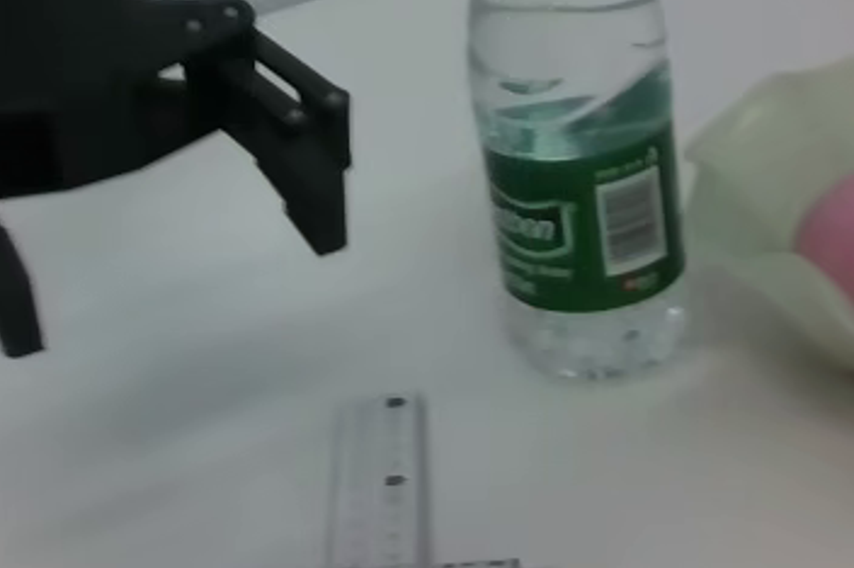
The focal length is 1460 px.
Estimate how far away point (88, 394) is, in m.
0.53
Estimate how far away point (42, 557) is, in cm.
44.6
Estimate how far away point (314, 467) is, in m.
0.46
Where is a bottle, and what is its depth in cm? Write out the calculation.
Position in the image: (568, 44)
Endpoints: (474, 97), (667, 78)
Size in the image = sqrt((667 - 474)^2 + (97 - 78)^2) = 194 px
True size ≈ 5.7 cm
Distance from the camera = focal length * true size / size in the image = 1460 * 5.7 / 194 = 42.9 cm
